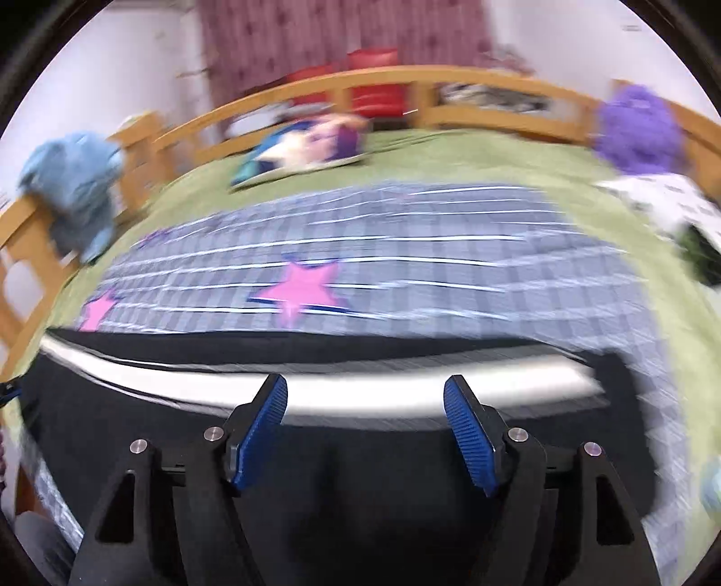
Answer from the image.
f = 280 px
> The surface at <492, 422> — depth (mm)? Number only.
86
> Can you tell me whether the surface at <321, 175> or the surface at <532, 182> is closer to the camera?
surface at <532, 182>
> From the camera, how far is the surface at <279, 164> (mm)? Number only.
589
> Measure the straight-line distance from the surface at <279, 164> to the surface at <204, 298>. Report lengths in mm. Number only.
432
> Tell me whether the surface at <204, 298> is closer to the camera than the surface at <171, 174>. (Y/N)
Y
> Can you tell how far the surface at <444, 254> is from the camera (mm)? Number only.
306
